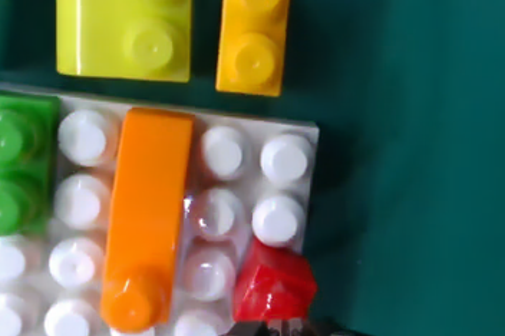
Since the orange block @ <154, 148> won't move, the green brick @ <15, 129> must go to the right in the image to meet it.
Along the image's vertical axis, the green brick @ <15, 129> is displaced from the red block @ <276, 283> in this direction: up.
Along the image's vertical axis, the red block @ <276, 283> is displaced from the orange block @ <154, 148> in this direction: down.
